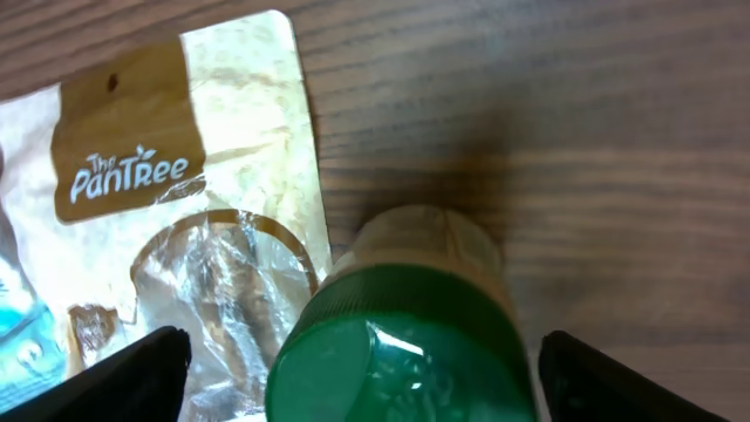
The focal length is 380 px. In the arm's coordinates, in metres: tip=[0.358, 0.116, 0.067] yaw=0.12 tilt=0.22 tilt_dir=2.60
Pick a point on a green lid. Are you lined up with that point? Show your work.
Green lid: pixel (399, 353)
Where the gripper would land: (370, 349)
Error right in the image ≈ 0.009 m
Error up in the image ≈ 0.012 m
Image right, in the arm's axes = (cos(yaw), sin(yaw)) = (cos(0.12), sin(0.12)) = (0.993, 0.120)
Image up, in the arm's axes = (-sin(yaw), cos(yaw)) = (-0.120, 0.993)
Move = error right × image right + error up × image up = 0.009 × (0.993, 0.120) + 0.012 × (-0.120, 0.993) = (0.007, 0.013) m
New position = tip + move = (0.358, 0.116) + (0.007, 0.013) = (0.365, 0.129) m
Distance to move = √(0.007² + 0.013²) = 0.015 m
Lined up (within 0.02 m)? 0.015 < 0.02, so yes
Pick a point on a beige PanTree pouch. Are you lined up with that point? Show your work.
Beige PanTree pouch: pixel (177, 176)
Where the gripper would land: (370, 349)
Error right in the image ≈ -0.089 m
Error up in the image ≈ 0.029 m
Image right, in the arm's axes = (cos(yaw), sin(yaw)) = (cos(0.12), sin(0.12)) = (0.993, 0.120)
Image up, in the arm's axes = (-sin(yaw), cos(yaw)) = (-0.120, 0.993)
Move = error right × image right + error up × image up = -0.089 × (0.993, 0.120) + 0.029 × (-0.120, 0.993) = (-0.092, 0.018) m
New position = tip + move = (0.358, 0.116) + (-0.092, 0.018) = (0.266, 0.134) m
Distance to move = √((-0.092)² + 0.018²) = 0.094 m
Lined up (within 0.02 m)? 0.094 ≥ 0.02, so no
